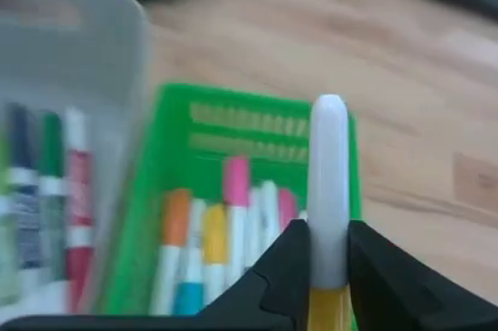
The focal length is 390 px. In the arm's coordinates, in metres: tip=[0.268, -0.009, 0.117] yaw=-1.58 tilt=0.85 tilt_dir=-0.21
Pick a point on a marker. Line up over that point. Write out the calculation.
Marker: pixel (328, 171)
Spot straight below the gripper: (328, 233)
Offset right in the image ≈ -0.002 m
Offset up in the image ≈ 0.014 m
Image right, in the arm's axes = (cos(yaw), sin(yaw)) = (cos(-1.58), sin(-1.58)) = (-0.009, -1.000)
Image up, in the arm's axes = (-sin(yaw), cos(yaw)) = (1.000, -0.009)
Move = offset right × image right + offset up × image up = -0.002 × (-0.009, -1.000) + 0.014 × (1.000, -0.009) = (0.014, 0.002) m
Goal = tip + move = (0.268, -0.009) + (0.014, 0.002) = (0.282, -0.007) m
Distance to move = √(0.014² + 0.002²) = 0.014 m
Lined up already (within 0.02 m)? 0.014 < 0.02, so yes
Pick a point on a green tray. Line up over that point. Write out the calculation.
Green tray: pixel (235, 129)
Spot straight below the gripper: (328, 233)
Offset right in the image ≈ -0.022 m
Offset up in the image ≈ 0.091 m
Image right, in the arm's axes = (cos(yaw), sin(yaw)) = (cos(-1.58), sin(-1.58)) = (-0.009, -1.000)
Image up, in the arm's axes = (-sin(yaw), cos(yaw)) = (1.000, -0.009)
Move = offset right × image right + offset up × image up = -0.022 × (-0.009, -1.000) + 0.091 × (1.000, -0.009) = (0.091, 0.021) m
Goal = tip + move = (0.268, -0.009) + (0.091, 0.021) = (0.359, 0.012) m
Distance to move = √(0.091² + 0.021²) = 0.093 m
Lined up already (within 0.02 m)? 0.093 ≥ 0.02, so no
